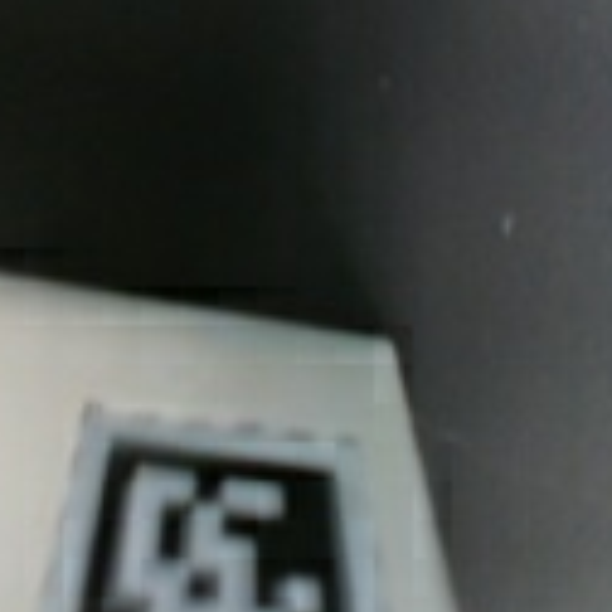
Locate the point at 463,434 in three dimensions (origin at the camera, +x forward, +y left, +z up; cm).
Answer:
(9.2, -1.9, -0.9)

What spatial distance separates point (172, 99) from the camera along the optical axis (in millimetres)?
80

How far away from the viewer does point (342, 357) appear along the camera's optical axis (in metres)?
0.081

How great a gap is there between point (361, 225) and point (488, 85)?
0.016m

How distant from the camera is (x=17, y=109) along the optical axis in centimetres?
7.8

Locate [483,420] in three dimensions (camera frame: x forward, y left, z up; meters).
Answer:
(0.092, -0.021, -0.008)

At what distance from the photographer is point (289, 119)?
0.081 m

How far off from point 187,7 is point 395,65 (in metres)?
0.022

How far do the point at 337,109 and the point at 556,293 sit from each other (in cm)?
2.9

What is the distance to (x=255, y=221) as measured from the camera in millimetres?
83

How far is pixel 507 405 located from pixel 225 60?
0.133ft

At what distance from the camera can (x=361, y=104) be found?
0.269 ft

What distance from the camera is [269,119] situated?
3.20 inches

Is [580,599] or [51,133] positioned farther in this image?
[580,599]

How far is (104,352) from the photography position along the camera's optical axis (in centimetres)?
7.5

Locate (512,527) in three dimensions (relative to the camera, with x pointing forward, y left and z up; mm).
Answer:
(96, -25, -15)

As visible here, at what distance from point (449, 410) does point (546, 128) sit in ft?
0.069

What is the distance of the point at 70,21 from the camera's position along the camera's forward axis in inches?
3.03
